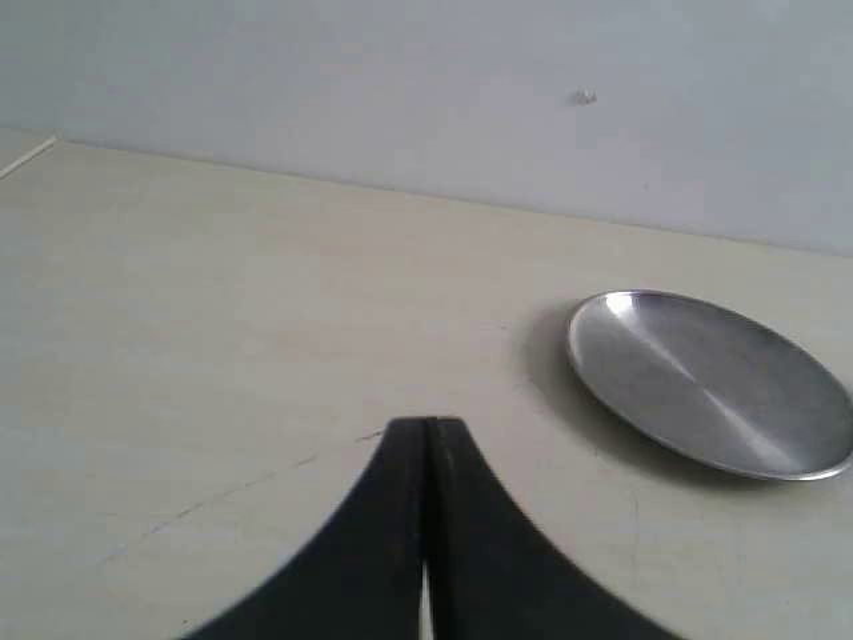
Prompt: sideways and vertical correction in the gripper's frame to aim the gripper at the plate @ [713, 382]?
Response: Right 8.3 inches and down 6.3 inches

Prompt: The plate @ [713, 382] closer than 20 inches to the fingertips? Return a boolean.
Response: True

